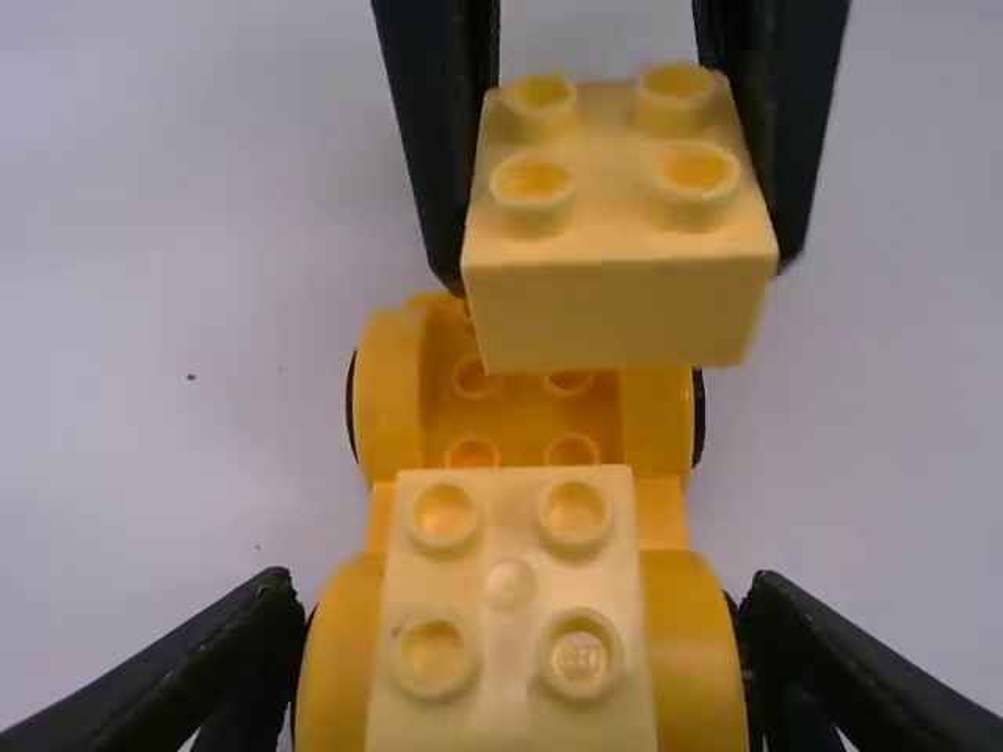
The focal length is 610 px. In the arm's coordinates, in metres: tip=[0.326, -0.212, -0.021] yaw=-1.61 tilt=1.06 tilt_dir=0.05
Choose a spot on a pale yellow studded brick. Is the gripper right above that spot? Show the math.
Pale yellow studded brick: pixel (510, 583)
Going straight down, the gripper lands at: (518, 603)
Error right in the picture ≈ 0.003 m
Error up in the picture ≈ -0.004 m
Picture right, in the arm's axes = (cos(yaw), sin(yaw)) = (cos(-1.61), sin(-1.61)) = (-0.039, -0.999)
Picture up, in the arm's axes = (-sin(yaw), cos(yaw)) = (0.999, -0.039)
Move = error right × picture right + error up × picture up = 0.003 × (-0.039, -0.999) + (-0.004) × (0.999, -0.039) = (-0.004, -0.003) m
Target = tip + move = (0.326, -0.212) + (-0.004, -0.003) = (0.322, -0.215) m
Distance to move = √((-0.004)² + (-0.003)²) = 0.005 m
Lined up (within 0.02 m)? 0.005 < 0.02, so yes
